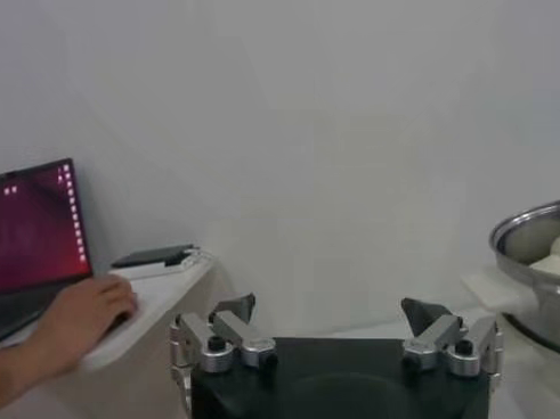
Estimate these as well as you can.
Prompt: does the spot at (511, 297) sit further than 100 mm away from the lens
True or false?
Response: True

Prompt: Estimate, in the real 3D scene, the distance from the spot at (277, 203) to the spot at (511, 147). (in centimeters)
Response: 42.3

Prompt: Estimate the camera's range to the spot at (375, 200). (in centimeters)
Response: 67.3

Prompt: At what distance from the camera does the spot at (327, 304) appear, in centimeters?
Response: 72.6

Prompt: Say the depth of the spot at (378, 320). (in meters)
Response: 0.708

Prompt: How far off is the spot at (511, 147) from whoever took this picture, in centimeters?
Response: 60.0

